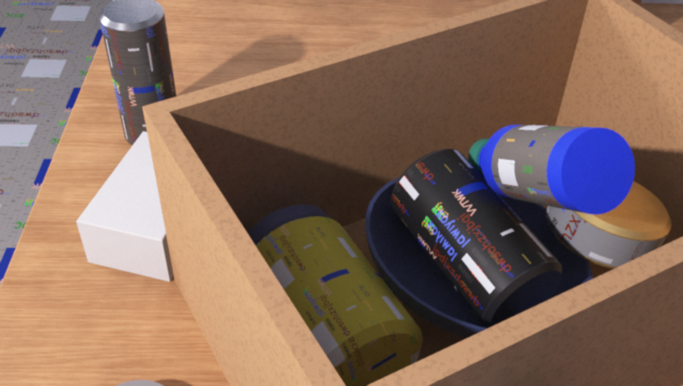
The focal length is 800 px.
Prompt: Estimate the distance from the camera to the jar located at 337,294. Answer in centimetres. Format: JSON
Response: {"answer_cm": 50}

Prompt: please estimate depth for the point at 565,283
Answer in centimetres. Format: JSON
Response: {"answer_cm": 58}

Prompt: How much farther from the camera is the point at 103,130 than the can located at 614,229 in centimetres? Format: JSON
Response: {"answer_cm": 21}

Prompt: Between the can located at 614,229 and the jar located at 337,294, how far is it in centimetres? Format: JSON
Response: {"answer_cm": 20}

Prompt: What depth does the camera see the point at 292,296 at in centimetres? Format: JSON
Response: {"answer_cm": 51}

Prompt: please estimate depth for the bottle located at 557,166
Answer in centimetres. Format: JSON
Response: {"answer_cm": 47}

